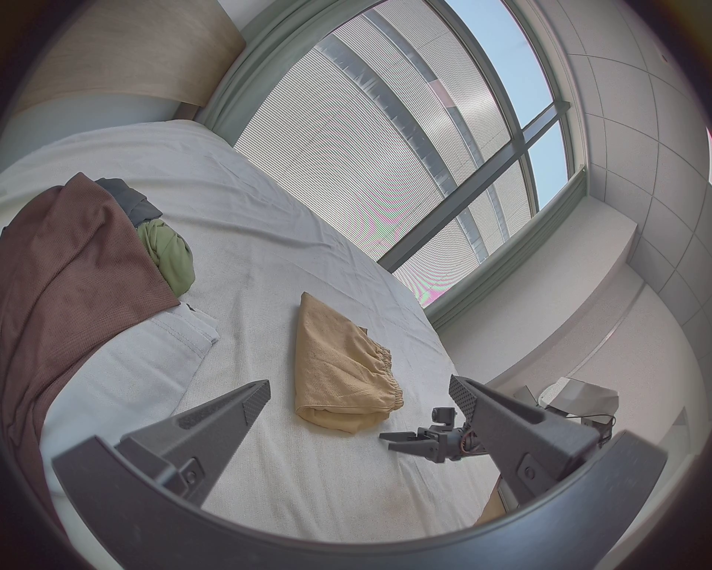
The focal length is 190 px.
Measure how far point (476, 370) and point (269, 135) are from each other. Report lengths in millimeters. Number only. 2511
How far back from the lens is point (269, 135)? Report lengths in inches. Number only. 33.1
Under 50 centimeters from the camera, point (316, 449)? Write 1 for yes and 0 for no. 1
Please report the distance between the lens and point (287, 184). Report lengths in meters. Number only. 1.045
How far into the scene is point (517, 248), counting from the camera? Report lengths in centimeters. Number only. 155.3
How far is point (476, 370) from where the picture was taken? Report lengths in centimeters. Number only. 163.6
